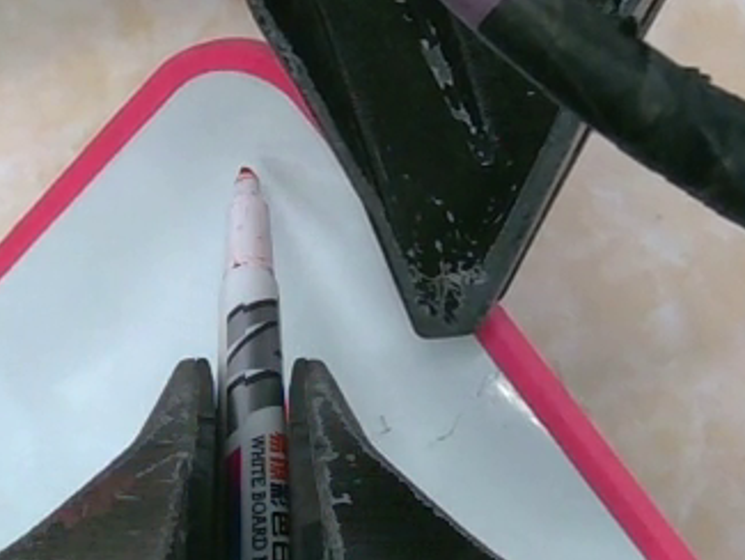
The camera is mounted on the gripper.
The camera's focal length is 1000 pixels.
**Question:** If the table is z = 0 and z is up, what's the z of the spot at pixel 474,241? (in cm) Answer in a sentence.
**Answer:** It's 24.2 cm up.

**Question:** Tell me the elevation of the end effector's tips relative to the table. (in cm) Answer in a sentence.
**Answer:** I'd estimate 25.2 cm.

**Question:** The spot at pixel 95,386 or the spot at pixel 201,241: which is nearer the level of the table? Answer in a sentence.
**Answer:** The spot at pixel 95,386 is lower.

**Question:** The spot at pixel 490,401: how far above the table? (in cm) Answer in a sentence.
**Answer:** Its height is 22.2 cm.

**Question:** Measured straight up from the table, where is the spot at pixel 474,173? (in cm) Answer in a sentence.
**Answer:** Its height is 25.0 cm.

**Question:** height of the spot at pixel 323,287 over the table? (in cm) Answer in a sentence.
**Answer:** It's 20.6 cm up.

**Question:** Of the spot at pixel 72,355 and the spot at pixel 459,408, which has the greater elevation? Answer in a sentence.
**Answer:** It's the spot at pixel 459,408.

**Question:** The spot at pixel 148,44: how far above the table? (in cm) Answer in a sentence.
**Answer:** Its height is 0.0 cm.

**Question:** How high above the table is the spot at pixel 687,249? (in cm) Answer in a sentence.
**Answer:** It's 0.0 cm up.

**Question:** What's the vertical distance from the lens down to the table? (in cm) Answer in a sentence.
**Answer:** The camera is at 40.2 cm.

